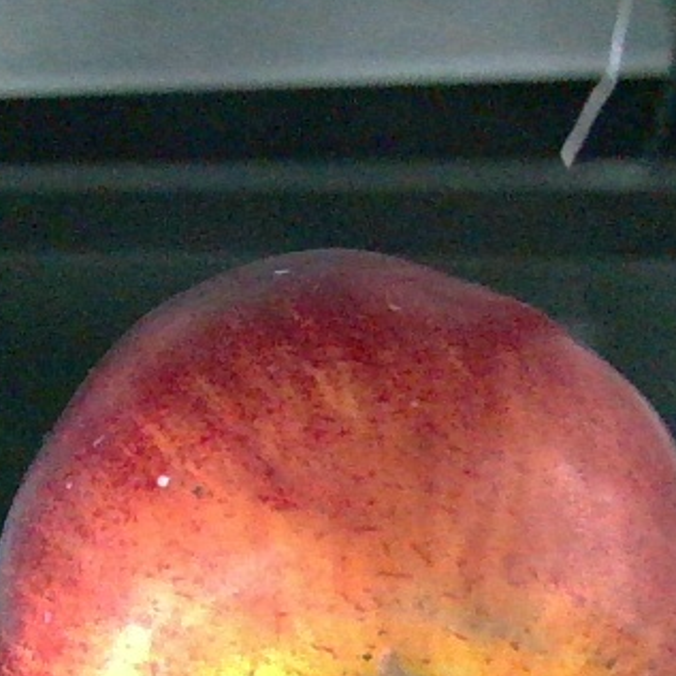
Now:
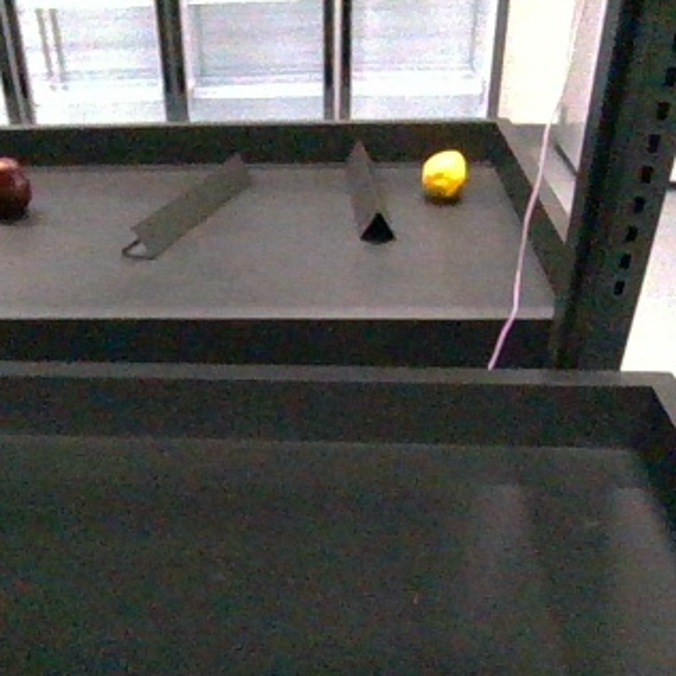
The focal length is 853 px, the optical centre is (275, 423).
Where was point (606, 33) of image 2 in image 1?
out of view
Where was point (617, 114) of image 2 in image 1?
out of view
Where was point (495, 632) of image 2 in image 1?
hidden
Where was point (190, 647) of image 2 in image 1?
hidden
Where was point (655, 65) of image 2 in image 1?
out of view
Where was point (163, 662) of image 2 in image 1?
hidden
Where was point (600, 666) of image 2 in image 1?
hidden
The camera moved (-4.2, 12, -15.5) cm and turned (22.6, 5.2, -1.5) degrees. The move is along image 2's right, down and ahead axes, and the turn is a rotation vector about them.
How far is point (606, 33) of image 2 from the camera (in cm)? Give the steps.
Match in image 1: out of view, so can't triangulate
Depth ≈ 66.0 cm
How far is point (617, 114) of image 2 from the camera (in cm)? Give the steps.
Match in image 1: out of view, so can't triangulate
Depth ≈ 67.8 cm
